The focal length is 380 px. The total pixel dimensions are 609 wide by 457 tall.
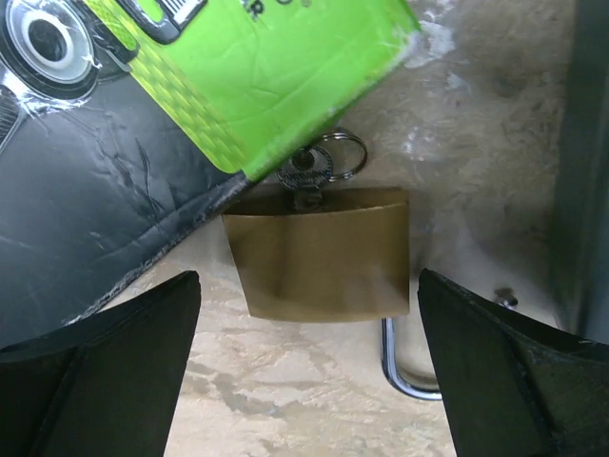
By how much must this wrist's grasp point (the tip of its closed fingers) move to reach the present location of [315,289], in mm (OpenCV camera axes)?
(3, 3, -7)

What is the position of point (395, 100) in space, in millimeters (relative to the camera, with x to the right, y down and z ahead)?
(27, -43, 121)

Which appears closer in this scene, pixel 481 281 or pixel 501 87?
pixel 501 87

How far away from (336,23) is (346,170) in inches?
2.78

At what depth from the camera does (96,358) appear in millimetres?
77

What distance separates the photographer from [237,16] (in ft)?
0.224

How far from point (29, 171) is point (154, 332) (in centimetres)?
5.2

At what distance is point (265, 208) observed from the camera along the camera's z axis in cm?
13.6

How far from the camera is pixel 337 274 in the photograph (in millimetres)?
137

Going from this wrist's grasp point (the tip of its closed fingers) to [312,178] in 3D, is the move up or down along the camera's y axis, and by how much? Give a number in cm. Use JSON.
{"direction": "up", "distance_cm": 3.7}

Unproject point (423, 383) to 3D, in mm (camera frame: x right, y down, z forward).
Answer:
(55, 74, 184)

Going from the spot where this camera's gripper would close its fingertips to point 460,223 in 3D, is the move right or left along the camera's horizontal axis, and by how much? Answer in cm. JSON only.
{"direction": "right", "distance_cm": 5.7}

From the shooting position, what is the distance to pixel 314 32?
6.8 centimetres

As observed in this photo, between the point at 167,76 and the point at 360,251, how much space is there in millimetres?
82

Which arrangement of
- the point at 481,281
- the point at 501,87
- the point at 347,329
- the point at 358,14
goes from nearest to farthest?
the point at 358,14, the point at 501,87, the point at 481,281, the point at 347,329

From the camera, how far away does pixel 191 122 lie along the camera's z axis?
0.261ft

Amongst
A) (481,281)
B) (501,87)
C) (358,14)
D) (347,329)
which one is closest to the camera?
(358,14)

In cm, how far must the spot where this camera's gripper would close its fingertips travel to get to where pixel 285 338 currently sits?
4.8

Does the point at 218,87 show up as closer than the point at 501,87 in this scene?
Yes

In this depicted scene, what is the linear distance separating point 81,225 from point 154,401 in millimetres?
53

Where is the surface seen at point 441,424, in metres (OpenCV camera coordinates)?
(0.070, 0.103, 0.201)

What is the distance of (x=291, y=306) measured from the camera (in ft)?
0.485

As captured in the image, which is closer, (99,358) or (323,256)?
(99,358)

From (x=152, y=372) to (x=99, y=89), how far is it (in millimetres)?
74

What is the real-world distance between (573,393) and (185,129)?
0.088 meters

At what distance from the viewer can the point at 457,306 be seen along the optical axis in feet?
0.358

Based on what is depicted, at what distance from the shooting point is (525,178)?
0.129 metres
